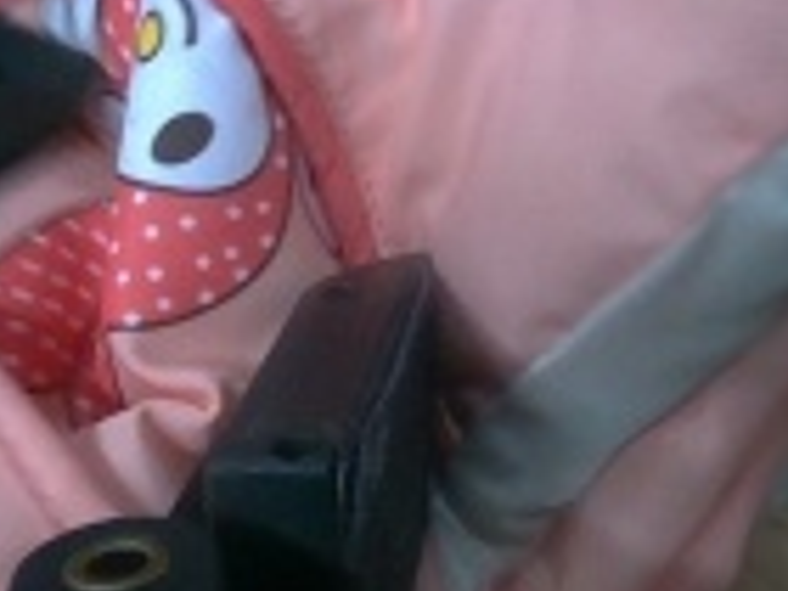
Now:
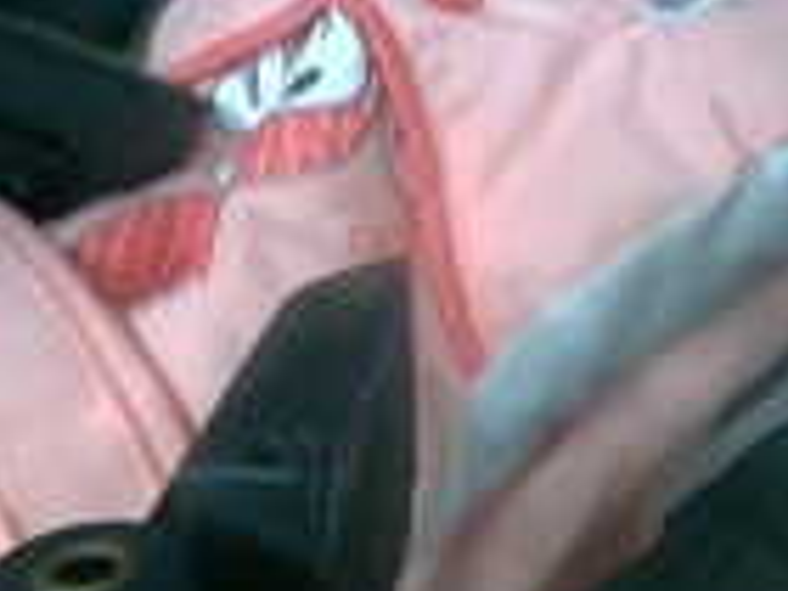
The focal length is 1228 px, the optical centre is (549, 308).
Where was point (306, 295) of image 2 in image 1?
moved
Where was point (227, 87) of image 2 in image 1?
moved
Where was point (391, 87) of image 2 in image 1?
moved
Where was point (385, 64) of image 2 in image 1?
moved
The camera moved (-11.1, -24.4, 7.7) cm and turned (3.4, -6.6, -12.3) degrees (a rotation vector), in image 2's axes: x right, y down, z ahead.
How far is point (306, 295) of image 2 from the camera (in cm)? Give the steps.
Match in image 1: it moved, so can't triangulate
Depth: about 9.5 cm
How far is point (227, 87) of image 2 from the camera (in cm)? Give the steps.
Match in image 1: it moved, so can't triangulate
Depth: about 15.1 cm
